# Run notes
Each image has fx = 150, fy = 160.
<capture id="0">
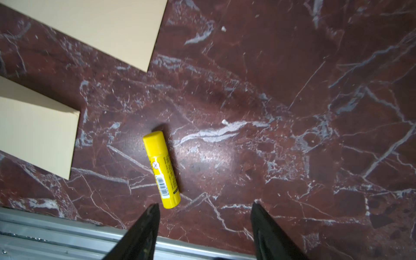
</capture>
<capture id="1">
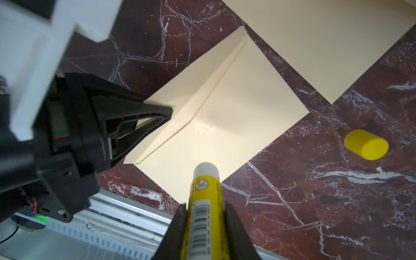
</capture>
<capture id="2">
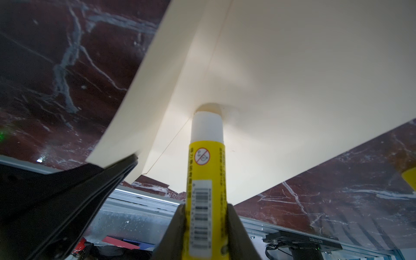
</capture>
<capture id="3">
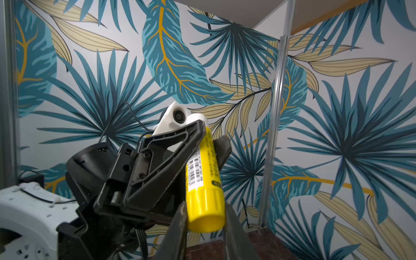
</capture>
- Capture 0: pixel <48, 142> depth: 217 millimeters
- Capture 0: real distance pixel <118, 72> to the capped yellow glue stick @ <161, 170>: 128 millimeters
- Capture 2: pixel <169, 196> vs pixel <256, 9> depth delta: 161 millimeters
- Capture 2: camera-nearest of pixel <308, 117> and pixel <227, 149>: pixel <308, 117>
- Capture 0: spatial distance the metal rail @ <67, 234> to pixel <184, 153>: 263 millimeters
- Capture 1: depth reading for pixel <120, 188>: 242 millimeters
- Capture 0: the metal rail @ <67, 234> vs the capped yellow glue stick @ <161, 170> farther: the metal rail
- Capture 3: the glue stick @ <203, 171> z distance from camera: 96 millimeters
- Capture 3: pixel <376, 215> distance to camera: 439 millimeters
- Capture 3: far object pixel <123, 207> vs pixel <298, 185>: pixel <298, 185>
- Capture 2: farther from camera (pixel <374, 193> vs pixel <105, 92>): pixel <374, 193>
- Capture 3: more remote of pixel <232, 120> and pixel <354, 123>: pixel <232, 120>
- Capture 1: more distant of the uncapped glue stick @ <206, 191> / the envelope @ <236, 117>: the envelope
